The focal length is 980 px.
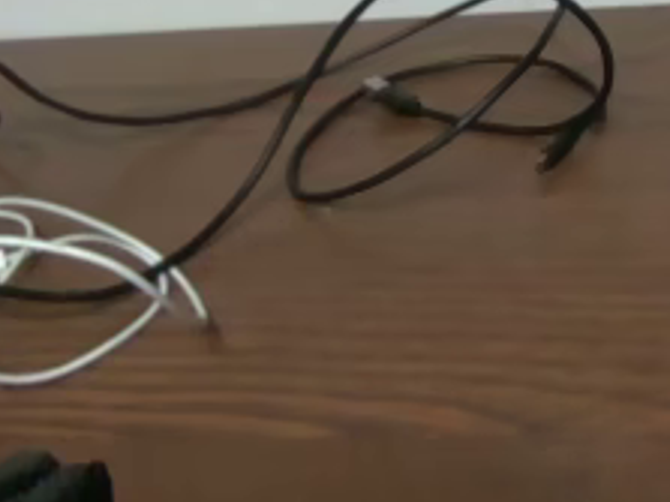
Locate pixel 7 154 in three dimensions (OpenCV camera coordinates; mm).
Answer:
(-166, -52, 556)

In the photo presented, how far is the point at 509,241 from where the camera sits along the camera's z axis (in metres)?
0.40

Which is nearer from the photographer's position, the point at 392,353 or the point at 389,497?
the point at 389,497

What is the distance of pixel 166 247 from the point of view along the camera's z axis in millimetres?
451

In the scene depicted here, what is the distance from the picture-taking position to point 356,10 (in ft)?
1.98

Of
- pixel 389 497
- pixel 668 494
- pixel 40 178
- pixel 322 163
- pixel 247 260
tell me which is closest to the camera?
pixel 668 494

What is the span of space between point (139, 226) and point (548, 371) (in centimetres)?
21.3

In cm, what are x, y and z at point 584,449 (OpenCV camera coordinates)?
(7.9, 6.3, 30.7)

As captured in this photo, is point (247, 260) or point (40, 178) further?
point (40, 178)

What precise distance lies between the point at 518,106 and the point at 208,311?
0.633 ft

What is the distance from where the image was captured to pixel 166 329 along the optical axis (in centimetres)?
40.4

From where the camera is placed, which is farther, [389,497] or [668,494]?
[389,497]

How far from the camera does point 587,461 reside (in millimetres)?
303

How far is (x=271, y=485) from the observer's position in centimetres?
32.7

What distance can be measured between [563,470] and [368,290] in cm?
12.2

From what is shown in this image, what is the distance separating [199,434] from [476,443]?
0.310 feet

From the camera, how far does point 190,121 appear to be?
548 millimetres

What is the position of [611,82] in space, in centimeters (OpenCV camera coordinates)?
(14.5, -8.8, 49.4)

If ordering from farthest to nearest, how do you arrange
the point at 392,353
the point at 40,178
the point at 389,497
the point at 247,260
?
the point at 40,178
the point at 247,260
the point at 392,353
the point at 389,497

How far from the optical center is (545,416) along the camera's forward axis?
32.2 cm

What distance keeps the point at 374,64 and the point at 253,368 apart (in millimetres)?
250

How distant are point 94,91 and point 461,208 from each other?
0.27 meters

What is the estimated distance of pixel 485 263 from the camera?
1.296ft
